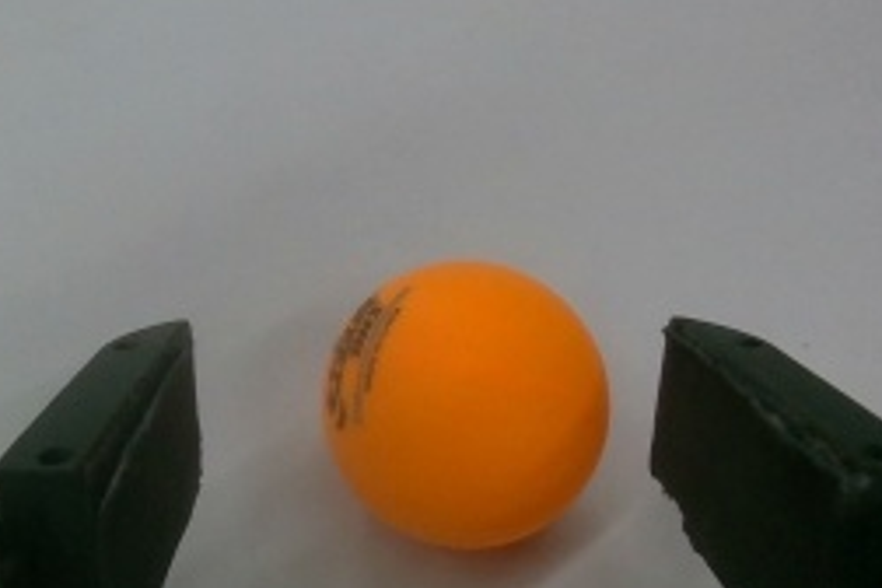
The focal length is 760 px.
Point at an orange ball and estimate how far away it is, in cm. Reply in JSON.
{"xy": [467, 400], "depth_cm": 9.3}
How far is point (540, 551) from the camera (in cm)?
11.9
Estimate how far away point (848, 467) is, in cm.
6.5
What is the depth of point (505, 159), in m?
0.16
